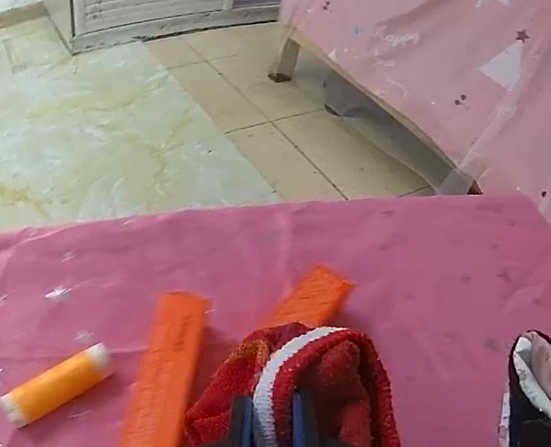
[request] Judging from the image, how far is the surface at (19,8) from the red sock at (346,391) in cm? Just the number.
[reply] 268.4
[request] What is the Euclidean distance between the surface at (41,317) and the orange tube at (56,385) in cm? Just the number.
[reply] 5.0
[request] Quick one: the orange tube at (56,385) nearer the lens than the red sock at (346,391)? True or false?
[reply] False.
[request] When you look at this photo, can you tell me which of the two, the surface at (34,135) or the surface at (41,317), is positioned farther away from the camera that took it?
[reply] surface at (34,135)
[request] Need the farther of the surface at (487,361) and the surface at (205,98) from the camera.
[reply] surface at (205,98)
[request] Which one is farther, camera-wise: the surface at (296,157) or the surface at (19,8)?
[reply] surface at (19,8)
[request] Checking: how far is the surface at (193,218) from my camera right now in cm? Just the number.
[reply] 30.0
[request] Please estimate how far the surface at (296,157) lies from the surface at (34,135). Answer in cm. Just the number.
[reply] 90.5
